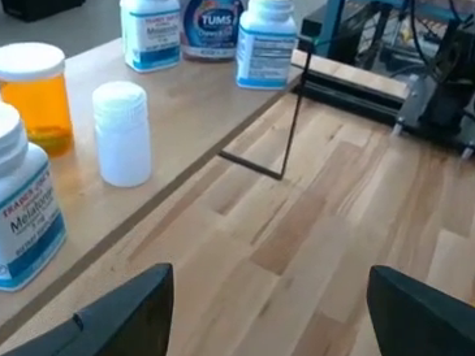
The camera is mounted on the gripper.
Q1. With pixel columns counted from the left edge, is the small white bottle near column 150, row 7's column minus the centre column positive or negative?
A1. negative

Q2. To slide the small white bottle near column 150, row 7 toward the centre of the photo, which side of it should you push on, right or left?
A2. left

